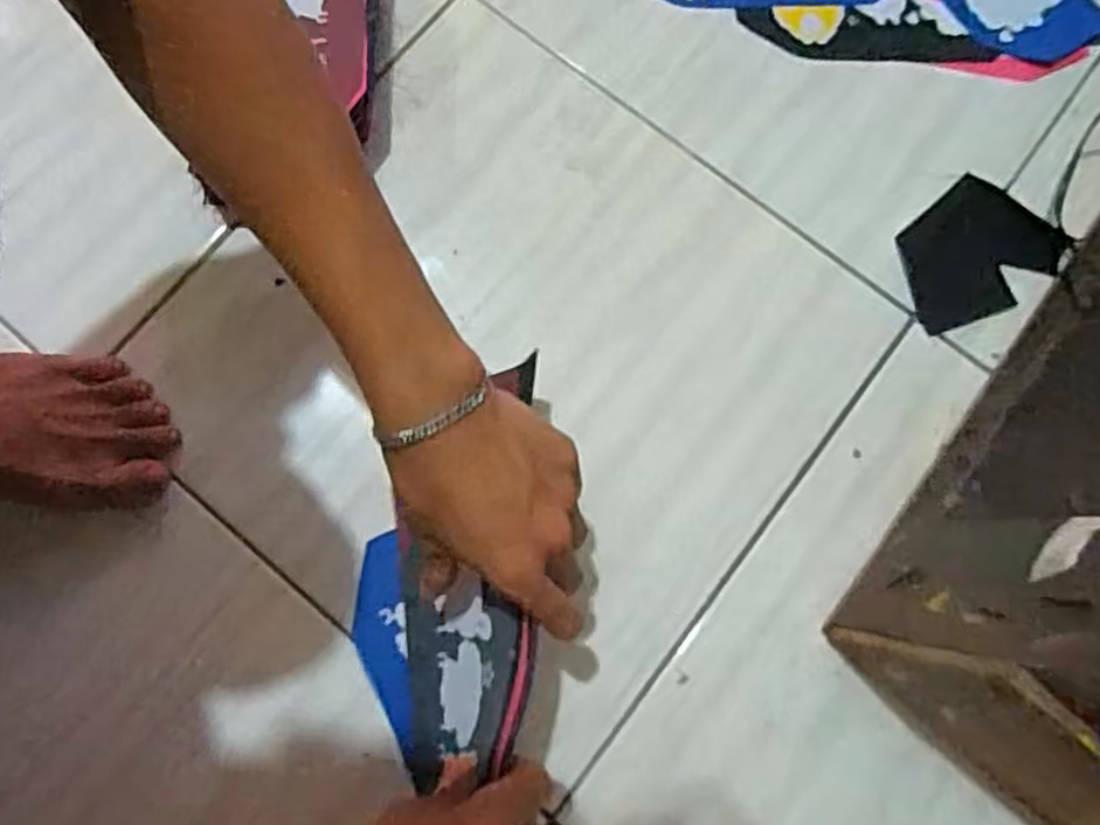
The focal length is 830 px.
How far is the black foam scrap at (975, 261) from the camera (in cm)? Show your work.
Edge pixels: (922, 329), (1059, 226)
True size ≈ 11.9 cm
Apparent size = √((1059 - 922)² + (329 - 226)²) = 171 px
Depth = focal length × true size / apparent size = 830 × 11.9 / 171 = 57.8 cm
